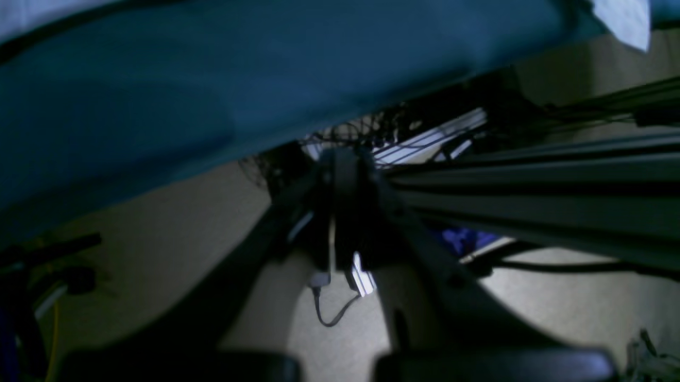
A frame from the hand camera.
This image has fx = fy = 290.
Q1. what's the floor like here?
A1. It's a plain greyish floor with cables lying on it.

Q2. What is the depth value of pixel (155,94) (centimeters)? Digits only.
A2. 16.7

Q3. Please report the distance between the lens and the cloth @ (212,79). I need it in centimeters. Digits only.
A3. 17.5

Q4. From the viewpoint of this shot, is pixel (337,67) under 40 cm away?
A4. yes

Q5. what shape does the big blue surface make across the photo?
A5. A wide slanted band

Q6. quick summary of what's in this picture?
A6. A dark gripper hangs in front of a blue surface with a white piece draped at its edge, and there are cables and dark equipment below.

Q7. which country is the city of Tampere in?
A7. Finland

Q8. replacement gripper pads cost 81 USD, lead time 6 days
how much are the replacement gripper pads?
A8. The replacement gripper pads cost 81 USD.

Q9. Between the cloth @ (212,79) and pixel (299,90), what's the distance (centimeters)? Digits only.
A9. 5.3

